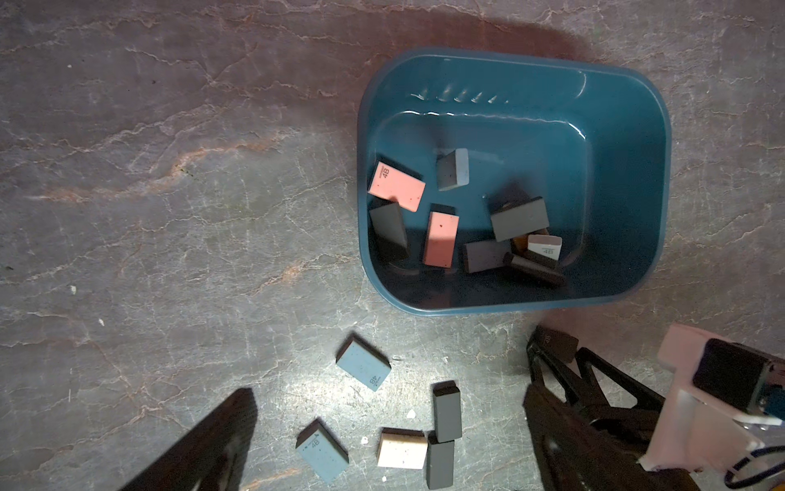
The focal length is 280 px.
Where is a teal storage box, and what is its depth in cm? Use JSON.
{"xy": [562, 128], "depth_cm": 26.3}
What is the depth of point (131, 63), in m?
0.201
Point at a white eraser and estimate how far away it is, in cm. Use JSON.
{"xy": [402, 449], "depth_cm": 25.5}
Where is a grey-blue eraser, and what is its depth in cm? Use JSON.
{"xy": [454, 164], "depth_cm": 20.6}
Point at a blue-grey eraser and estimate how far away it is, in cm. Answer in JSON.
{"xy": [361, 360], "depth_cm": 24.1}
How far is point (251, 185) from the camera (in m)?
0.223
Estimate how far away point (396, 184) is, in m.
0.229
